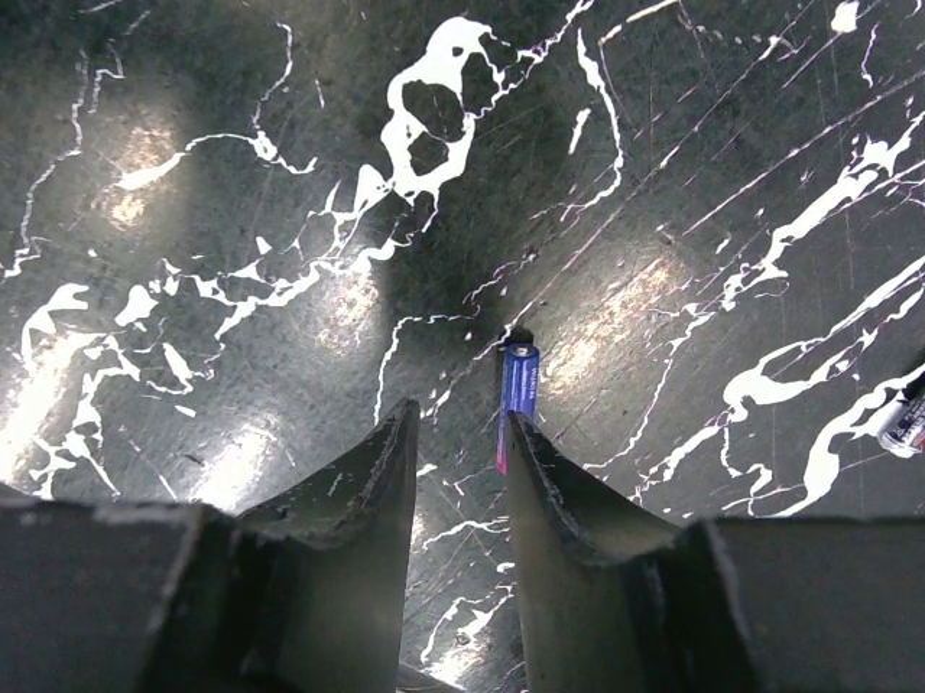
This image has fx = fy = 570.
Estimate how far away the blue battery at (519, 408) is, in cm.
16.8
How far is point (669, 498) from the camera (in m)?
0.20
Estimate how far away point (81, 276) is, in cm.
15.4
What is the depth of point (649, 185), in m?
0.15
